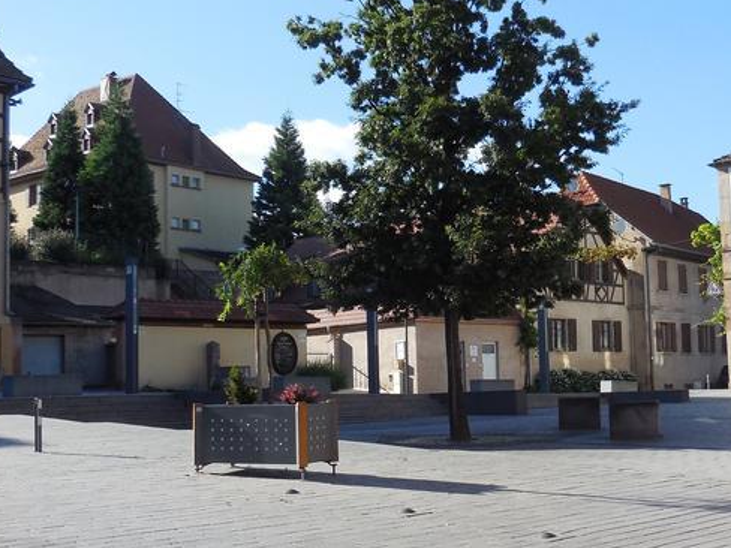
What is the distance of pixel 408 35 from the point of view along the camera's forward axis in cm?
1799

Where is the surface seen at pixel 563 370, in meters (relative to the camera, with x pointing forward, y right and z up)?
(44.59, 7.90, -3.85)

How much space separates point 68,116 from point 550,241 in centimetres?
3695

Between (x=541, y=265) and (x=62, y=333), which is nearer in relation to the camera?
(x=541, y=265)

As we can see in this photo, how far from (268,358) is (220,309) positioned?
11.0 feet

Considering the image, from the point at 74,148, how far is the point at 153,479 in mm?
39539

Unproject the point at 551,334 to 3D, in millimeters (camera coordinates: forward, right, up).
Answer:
(45927, 7636, -2484)

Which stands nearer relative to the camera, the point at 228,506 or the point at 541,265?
the point at 228,506

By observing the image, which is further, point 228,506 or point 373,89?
point 373,89

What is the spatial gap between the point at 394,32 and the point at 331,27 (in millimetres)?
1510

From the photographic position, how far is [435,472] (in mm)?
12494

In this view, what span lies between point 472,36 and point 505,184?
2.67 m

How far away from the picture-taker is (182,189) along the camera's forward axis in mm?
53882

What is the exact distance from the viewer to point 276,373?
35886mm

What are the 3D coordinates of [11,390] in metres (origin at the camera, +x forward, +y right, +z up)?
(22.42, -6.69, -2.22)

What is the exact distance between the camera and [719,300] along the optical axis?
181 feet

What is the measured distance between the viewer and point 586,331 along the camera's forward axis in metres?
48.3

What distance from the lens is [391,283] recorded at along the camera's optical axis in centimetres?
1816

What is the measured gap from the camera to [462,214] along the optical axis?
17.4 metres

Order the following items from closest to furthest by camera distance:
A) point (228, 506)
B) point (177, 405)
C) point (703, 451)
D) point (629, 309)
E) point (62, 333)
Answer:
point (228, 506) → point (703, 451) → point (177, 405) → point (62, 333) → point (629, 309)

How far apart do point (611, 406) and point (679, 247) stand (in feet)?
122

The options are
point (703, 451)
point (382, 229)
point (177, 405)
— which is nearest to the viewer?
point (703, 451)

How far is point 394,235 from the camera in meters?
17.9
